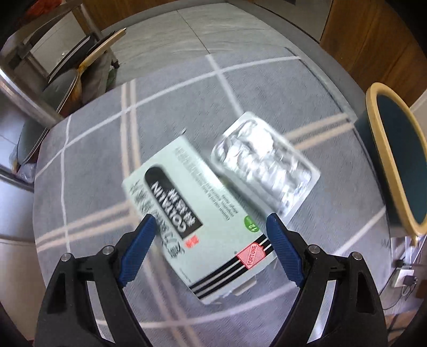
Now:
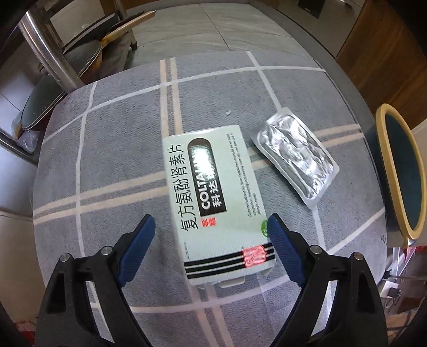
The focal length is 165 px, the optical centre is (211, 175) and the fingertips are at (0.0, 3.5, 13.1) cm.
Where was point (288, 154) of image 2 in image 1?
[249, 167]
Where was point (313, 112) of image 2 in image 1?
[285, 110]
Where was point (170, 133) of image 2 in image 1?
[130, 161]
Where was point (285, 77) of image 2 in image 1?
[250, 75]
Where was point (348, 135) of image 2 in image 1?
[332, 130]
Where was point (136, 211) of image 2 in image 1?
[112, 239]
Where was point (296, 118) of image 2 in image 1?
[259, 122]
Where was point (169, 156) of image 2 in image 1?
[130, 188]
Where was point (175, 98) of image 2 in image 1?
[133, 124]
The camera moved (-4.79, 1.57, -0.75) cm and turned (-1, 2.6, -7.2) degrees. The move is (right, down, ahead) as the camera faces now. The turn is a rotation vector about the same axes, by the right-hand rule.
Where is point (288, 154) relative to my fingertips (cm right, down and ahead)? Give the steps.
Match in image 1: (249, 167)
Lens distortion: too large to triangulate
Depth ≈ 14.8 cm
Right of the camera ≈ 7.6 cm
Down from the camera ≈ -2.1 cm
Offset = (right, down, depth) - fingertips = (7.6, -2.1, 14.8) - (0.0, 3.5, 13.1) = (7.6, -5.6, 1.7) cm
Between the fingers? no
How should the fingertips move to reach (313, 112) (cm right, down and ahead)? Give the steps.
Match in image 1: (285, 110)
Lens distortion: too large to triangulate
Depth ≈ 16.7 cm
Right of the camera ≈ 13.0 cm
Down from the camera ≈ -7.9 cm
Offset = (right, down, depth) - fingertips = (13.0, -7.9, 16.7) - (0.0, 3.5, 13.1) = (13.0, -11.4, 3.6) cm
Between the fingers? no
